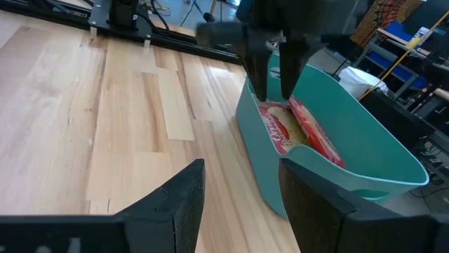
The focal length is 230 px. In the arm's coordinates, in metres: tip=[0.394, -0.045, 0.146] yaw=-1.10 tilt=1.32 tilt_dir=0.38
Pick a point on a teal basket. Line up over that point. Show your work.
Teal basket: pixel (365, 143)
Going straight down, the gripper lands: below the picture
Error right in the picture ≈ 0.247 m
Error up in the picture ≈ 0.195 m
Picture right, in the arm's axes = (cos(yaw), sin(yaw)) = (cos(-1.10), sin(-1.10)) = (0.454, -0.891)
Picture up, in the arm's axes = (-sin(yaw), cos(yaw)) = (0.891, 0.454)
Move = error right × picture right + error up × picture up = 0.247 × (0.454, -0.891) + 0.195 × (0.891, 0.454) = (0.286, -0.132) m
Target = tip + move = (0.394, -0.045) + (0.286, -0.132) = (0.680, -0.177) m
Length of the move = √(0.286² + (-0.132)²) = 0.315 m
Lined up already (within 0.02 m)? 0.315 ≥ 0.02, so no
